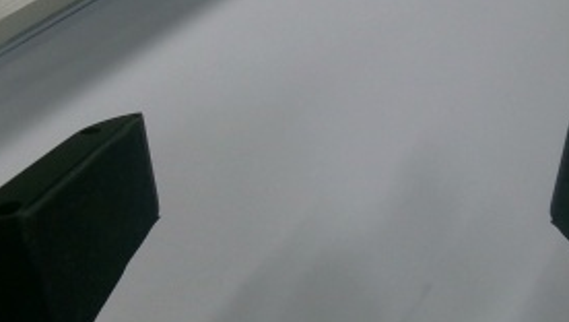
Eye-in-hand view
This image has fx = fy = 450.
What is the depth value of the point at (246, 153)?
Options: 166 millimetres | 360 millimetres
166 millimetres
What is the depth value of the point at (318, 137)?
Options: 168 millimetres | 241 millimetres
168 millimetres
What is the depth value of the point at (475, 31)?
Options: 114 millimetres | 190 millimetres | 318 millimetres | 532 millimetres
190 millimetres
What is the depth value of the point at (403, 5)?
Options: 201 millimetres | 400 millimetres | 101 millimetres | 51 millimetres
201 millimetres
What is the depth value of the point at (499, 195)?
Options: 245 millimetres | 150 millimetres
150 millimetres
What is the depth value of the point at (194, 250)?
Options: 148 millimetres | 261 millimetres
148 millimetres
